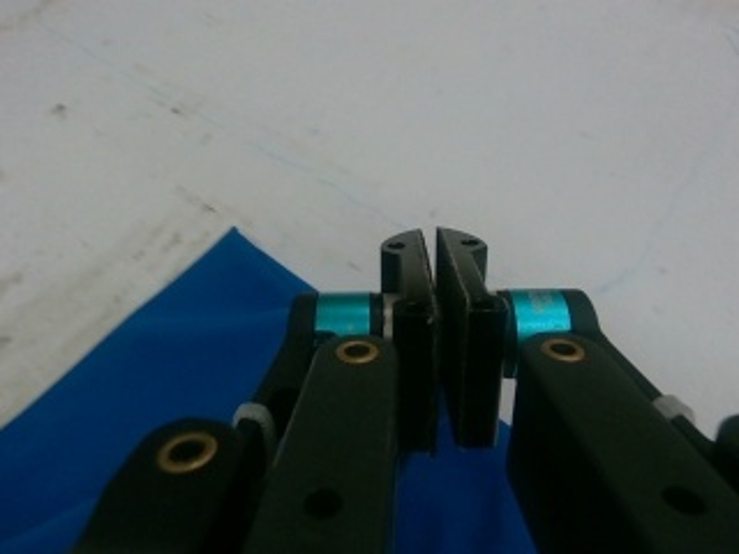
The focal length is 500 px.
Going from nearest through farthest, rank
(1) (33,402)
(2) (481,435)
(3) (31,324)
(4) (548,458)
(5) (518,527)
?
(4) (548,458) < (2) (481,435) < (5) (518,527) < (1) (33,402) < (3) (31,324)

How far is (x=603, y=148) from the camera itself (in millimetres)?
208

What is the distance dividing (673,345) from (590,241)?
0.153ft

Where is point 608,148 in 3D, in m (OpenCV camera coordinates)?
(0.100, -0.054, 0.207)

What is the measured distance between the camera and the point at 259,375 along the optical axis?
0.574ft

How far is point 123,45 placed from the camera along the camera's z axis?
307mm

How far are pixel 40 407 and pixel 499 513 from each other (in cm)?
16.8

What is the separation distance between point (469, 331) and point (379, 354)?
0.063 feet

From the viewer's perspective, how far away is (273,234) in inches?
8.37

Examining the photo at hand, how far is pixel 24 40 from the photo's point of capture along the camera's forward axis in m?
0.329

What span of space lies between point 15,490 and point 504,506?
0.535ft

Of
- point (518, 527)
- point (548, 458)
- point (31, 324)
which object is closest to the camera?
point (548, 458)

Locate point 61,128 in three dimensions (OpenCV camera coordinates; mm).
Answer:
(-168, -81, 275)

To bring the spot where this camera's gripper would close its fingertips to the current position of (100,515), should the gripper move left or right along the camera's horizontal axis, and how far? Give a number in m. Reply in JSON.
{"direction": "left", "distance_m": 0.038}

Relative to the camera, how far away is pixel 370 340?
0.078 metres

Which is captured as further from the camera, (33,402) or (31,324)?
(31,324)

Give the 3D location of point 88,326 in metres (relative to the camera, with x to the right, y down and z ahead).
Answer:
(-0.114, 0.020, 0.204)

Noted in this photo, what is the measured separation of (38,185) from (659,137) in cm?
29.2

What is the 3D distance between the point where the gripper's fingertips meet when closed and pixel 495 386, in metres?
0.029

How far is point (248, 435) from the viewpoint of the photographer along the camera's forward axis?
0.063 meters

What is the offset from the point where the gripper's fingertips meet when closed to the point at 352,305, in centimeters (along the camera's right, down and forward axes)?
(-1.4, -0.3, -2.0)

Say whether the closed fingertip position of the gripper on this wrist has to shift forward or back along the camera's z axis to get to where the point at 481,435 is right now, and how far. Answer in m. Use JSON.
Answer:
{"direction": "back", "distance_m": 0.021}

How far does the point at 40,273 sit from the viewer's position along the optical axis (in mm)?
223

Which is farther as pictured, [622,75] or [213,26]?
[213,26]

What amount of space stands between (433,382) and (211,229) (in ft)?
0.522

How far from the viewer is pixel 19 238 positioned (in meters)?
0.237

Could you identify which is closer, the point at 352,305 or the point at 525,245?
the point at 352,305
